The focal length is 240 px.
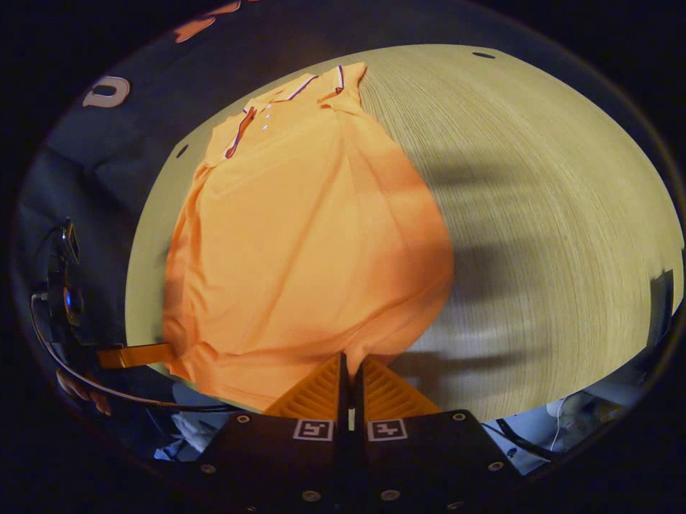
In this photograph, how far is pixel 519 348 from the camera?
0.335 ft

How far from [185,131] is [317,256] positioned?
30.48 inches

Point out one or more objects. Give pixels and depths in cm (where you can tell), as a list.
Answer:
- table [567, 214]
- shirt [302, 243]: 18.3 cm

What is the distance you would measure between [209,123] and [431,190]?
0.657 meters

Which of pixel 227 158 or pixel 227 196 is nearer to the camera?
pixel 227 196

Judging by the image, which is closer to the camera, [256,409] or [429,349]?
[429,349]

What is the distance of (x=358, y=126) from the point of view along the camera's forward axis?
20.3 centimetres

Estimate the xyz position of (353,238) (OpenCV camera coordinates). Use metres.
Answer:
(0.008, -0.016, 0.167)

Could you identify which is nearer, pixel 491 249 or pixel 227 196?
pixel 491 249

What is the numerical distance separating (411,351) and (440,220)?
10.1 cm

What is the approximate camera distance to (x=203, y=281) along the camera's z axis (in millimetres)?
216

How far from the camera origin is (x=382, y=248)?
15.5 cm

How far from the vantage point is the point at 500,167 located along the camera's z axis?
13.9 centimetres

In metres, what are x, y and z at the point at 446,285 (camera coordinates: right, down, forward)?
(0.065, 0.020, 0.133)

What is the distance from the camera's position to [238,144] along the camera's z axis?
29.3cm

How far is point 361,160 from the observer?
187 mm

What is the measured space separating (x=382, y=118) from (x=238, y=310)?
265 mm

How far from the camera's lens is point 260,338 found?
0.560 ft
